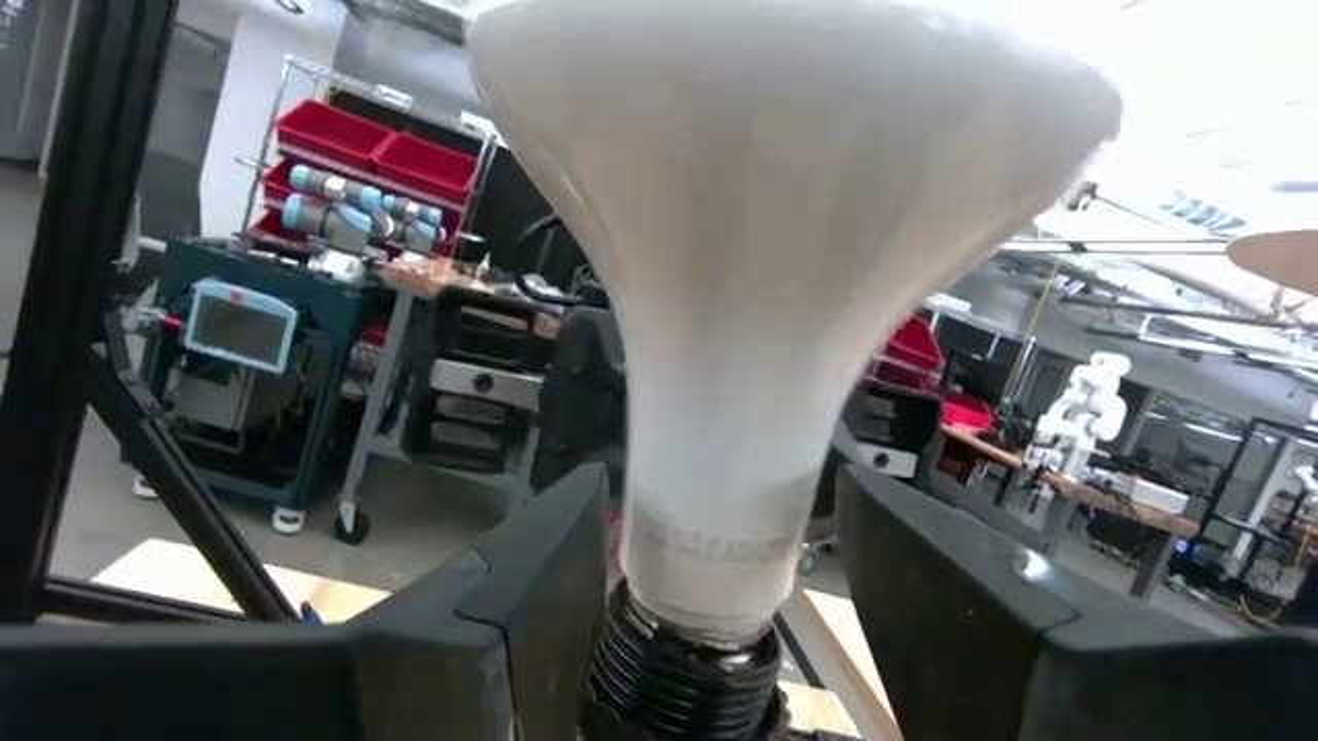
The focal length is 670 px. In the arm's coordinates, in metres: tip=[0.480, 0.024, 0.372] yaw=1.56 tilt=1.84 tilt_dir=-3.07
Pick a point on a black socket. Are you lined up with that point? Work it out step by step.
Black socket: at (674, 688)
Going straight down, the gripper lands at: (719, 511)
Offset right in the image ≈ 0.002 m
Offset up in the image ≈ 0.001 m
Image right, in the arm's axes = (cos(yaw), sin(yaw)) = (cos(1.56), sin(1.56)) = (0.011, 1.000)
Image up, in the arm's axes = (-sin(yaw), cos(yaw)) = (-1.000, 0.011)
Move = offset right · image right + offset up · image up = 0.002 · (0.011, 1.000) + 0.001 · (-1.000, 0.011) = (-0.001, 0.002) m
Target = tip + move = (0.480, 0.024) + (-0.001, 0.002) = (0.479, 0.026) m
Length of the move = √((-0.001)² + 0.002²) = 0.002 m
Lined up (within 0.02 m)? 0.002 < 0.02, so yes
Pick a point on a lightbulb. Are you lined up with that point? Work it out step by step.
Lightbulb: at (789, 155)
Going straight down, the gripper lands at: (719, 511)
Offset right in the image ≈ -0.010 m (as if seen from straight overhead; perspective puts the point's pixel right of the landing spot)
Offset up in the image ≈ -0.023 m (as if seen from straight overhead; perspective puts the point's pixel above the landing spot)
Image right, in the arm's axes = (cos(yaw), sin(yaw)) = (cos(1.56), sin(1.56)) = (0.011, 1.000)
Image up, in the arm's axes = (-sin(yaw), cos(yaw)) = (-1.000, 0.011)
Move = offset right · image right + offset up · image up = -0.010 · (0.011, 1.000) + (-0.023) · (-1.000, 0.011) = (0.023, -0.010) m
Target = tip + move = (0.480, 0.024) + (0.023, -0.010) = (0.503, 0.014) m
Length of the move = √(0.023² + (-0.010)²) = 0.025 m
Lined up (within 0.02 m)? 0.025 ≥ 0.02, so no
